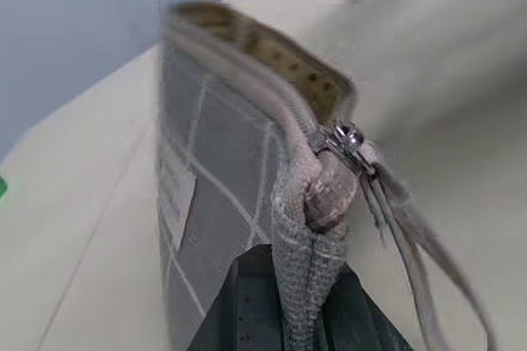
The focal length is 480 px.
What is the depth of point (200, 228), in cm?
15.1
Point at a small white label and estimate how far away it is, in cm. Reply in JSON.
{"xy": [177, 180], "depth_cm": 16.9}
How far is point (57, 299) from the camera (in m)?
0.324
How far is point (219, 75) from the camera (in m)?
0.133
